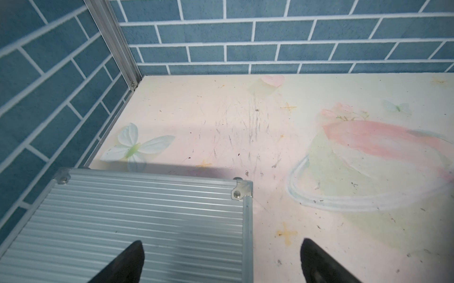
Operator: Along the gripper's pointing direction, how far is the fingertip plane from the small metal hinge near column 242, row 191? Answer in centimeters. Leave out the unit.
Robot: 5.2
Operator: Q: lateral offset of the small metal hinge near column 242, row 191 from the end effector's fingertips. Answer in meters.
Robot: right by 0.016
